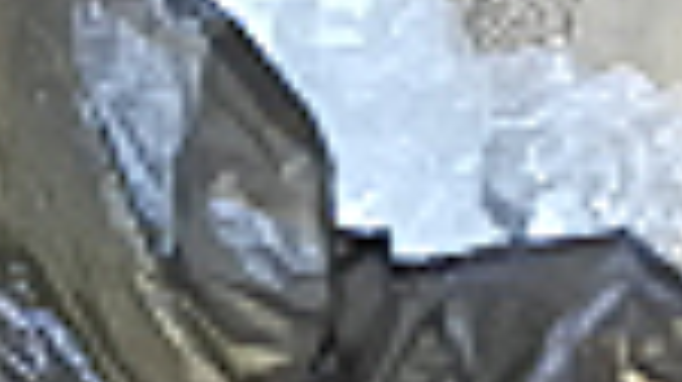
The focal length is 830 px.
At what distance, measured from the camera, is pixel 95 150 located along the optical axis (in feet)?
0.416

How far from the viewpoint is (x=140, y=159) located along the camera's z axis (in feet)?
0.412

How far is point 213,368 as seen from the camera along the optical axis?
122 mm

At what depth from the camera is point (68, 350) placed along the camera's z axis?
130 mm

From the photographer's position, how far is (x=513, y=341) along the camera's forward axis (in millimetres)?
126

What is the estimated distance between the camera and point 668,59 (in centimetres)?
103.3

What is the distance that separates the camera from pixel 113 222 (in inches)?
4.93

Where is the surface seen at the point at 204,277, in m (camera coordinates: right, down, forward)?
(-0.021, 0.013, 0.123)

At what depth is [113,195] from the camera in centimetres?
12.5

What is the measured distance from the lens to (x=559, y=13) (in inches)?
38.43

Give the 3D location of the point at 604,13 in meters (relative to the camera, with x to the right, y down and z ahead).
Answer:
(0.308, -0.206, 0.999)
